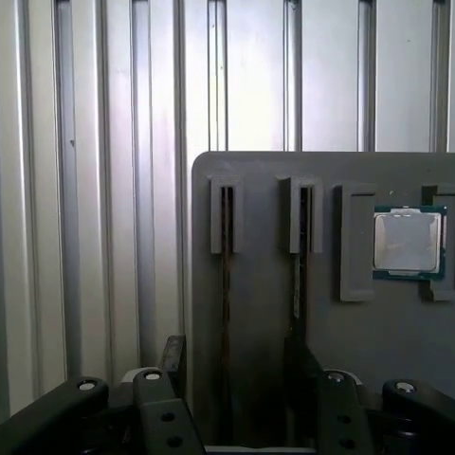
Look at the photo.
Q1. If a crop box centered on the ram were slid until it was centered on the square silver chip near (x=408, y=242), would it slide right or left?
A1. right

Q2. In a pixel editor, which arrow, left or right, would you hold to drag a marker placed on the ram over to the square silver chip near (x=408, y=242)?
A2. right

